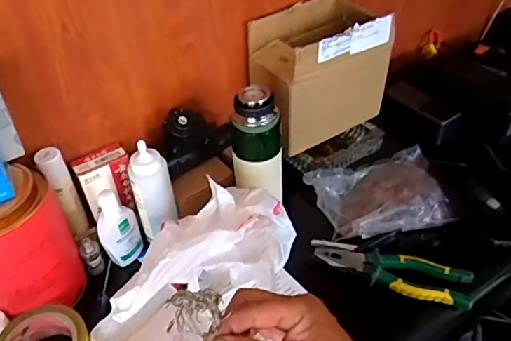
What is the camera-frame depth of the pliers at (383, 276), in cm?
62.0
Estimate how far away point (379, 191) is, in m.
0.68
